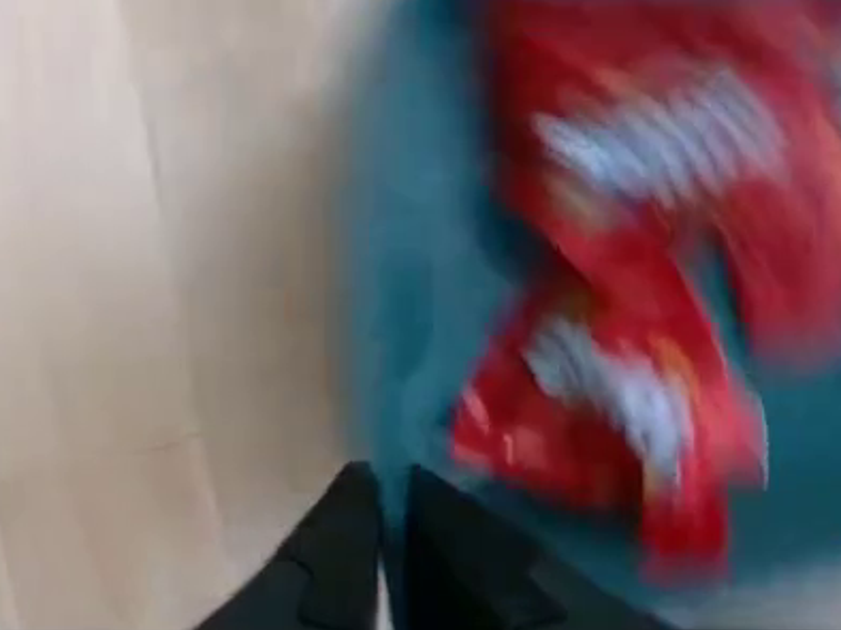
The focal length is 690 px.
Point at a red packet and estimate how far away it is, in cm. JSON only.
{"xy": [609, 419], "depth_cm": 14.8}
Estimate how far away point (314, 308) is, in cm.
16.5
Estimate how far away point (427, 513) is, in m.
0.086
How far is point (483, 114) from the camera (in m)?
0.151
